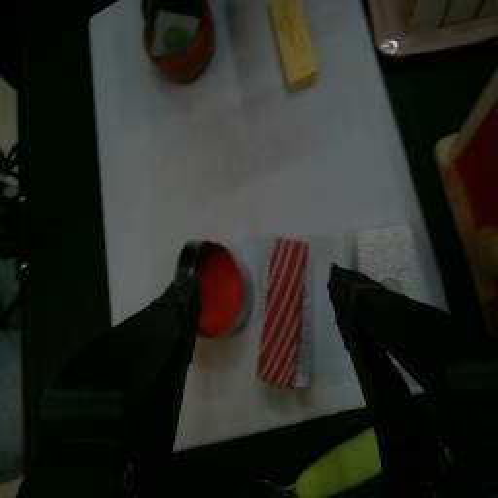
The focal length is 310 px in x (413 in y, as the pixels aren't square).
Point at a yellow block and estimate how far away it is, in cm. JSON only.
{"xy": [294, 39], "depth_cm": 25.0}
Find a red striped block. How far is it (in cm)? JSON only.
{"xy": [288, 312], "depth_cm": 19.5}
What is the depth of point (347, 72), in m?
0.244
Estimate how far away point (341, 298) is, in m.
0.130
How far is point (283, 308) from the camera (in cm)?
19.6
